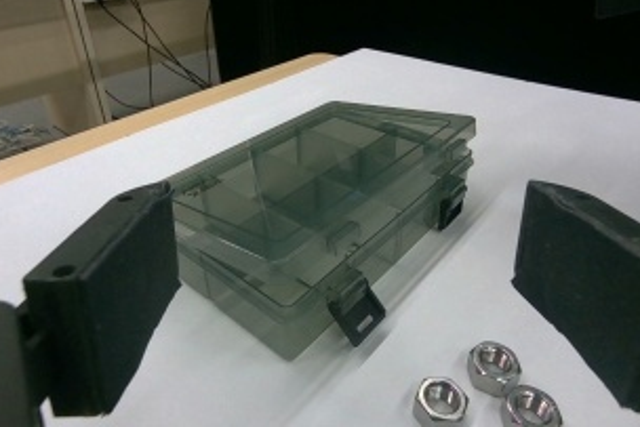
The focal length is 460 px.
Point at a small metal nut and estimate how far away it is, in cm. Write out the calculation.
Position in the image: (493, 362)
Endpoints: (475, 386), (510, 350)
Size in the image = sqrt((510 - 475)^2 + (386 - 350)^2) = 50 px
True size: about 2.5 cm
Depth = focal length * true size / size in the image = 460 * 2.5 / 50 = 23.0 cm
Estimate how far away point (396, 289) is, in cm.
26.9
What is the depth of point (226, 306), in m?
0.248
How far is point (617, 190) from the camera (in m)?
0.359
